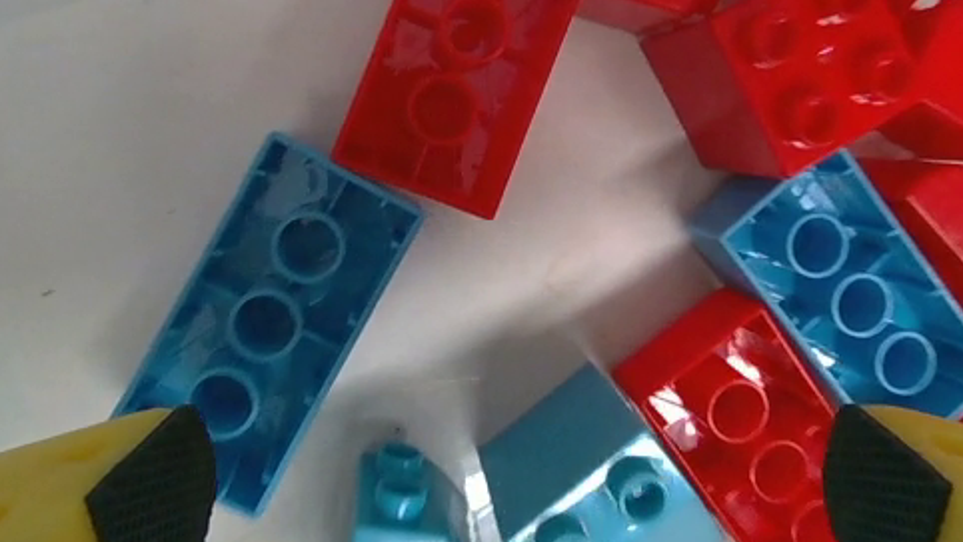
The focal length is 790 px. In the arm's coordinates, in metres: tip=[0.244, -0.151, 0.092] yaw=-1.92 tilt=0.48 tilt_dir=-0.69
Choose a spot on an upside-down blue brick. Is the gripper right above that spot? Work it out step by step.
Upside-down blue brick: at (274, 307)
Where the gripper would land: (457, 319)
Gap right in the picture ~ -0.035 m
Gap up in the picture ~ 0.009 m
Picture right, in the arm's axes = (cos(yaw), sin(yaw)) = (cos(-1.92), sin(-1.92)) = (-0.342, -0.940)
Picture up, in the arm's axes = (-sin(yaw), cos(yaw)) = (0.940, -0.342)
Move = gap right * picture right + gap up * picture up = -0.035 * (-0.342, -0.940) + 0.009 * (0.940, -0.342) = (0.020, 0.030) m
Target = tip + move = (0.244, -0.151) + (0.020, 0.030) = (0.264, -0.121) m
Length of the move = sqrt(0.020**2 + 0.030**2) = 0.036 m
Lined up (within 0.02 m)? 0.036 >= 0.02, so no
